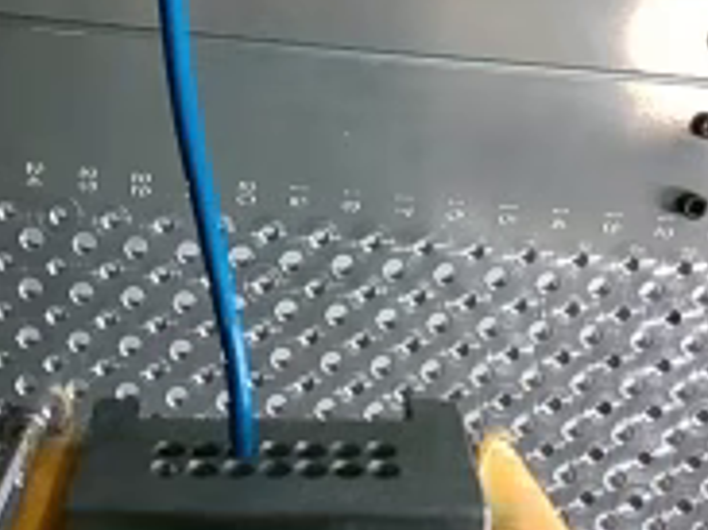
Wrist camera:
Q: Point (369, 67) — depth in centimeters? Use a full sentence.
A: From the look of it, point (369, 67) is 43.1 centimetres from the camera.
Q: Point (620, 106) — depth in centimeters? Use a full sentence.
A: From the look of it, point (620, 106) is 44.3 centimetres from the camera.
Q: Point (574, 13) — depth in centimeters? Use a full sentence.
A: From the look of it, point (574, 13) is 43.3 centimetres from the camera.
